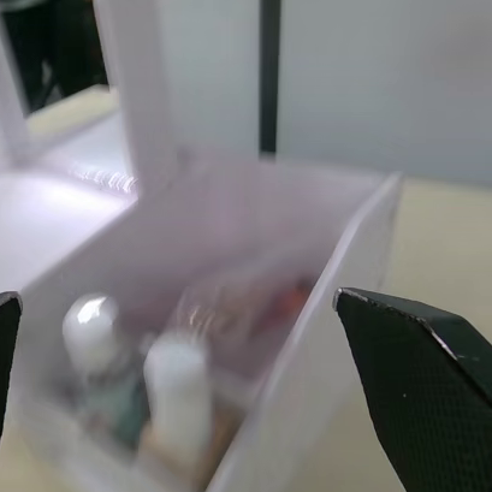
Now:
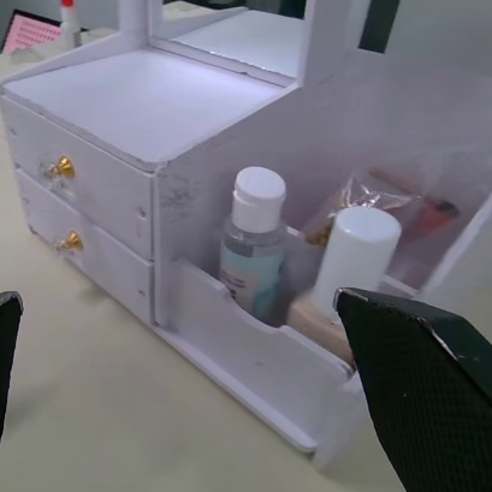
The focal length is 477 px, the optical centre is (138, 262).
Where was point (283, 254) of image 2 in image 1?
[132, 378]
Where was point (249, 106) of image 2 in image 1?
[95, 226]
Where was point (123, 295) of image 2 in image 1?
[12, 424]
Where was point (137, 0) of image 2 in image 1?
[0, 127]
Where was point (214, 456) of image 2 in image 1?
out of view
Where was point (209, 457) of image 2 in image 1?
out of view
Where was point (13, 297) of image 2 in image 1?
on the gripper
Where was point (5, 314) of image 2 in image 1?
on the gripper
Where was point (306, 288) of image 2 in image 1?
hidden
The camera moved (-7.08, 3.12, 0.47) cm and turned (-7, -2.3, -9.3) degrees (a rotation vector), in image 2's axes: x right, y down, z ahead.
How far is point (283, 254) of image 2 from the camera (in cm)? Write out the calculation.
Same point in image 1: (132, 378)
Lens distortion: small
Corrected for the turn = (132, 378) rotated by (7, 2.3, 9.3) degrees = (137, 317)
Parallax in x = 137 - 283 = -146 px
Pixels from centre = 137 - 138 = -1 px
Depth = (focal length · move right - pixels from centre · move ahead) / parallax = (477 · (-7.08) - (-1) · 0.47) / (-146) = (-3377.16 - (-0.47)) / (-146) = -3376.69 / (-146) = 23.1 cm
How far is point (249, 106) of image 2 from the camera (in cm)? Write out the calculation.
Same point in image 1: (95, 226)
Lens distortion: small
Corrected for the turn = (95, 226) rotated by (7, 2.3, 9.3) degrees = (125, 162)
Parallax in x = 125 - 249 = -124 px
Pixels from centre = 125 - 138 = -13 px
Depth = (focal length · move right - pixels from centre · move ahead) / parallax = (477 · (-7.08) - (-13) · 0.47) / (-124) = (-3377.16 - (-6.11)) / (-124) = -3371.05 / (-124) = 27.2 cm
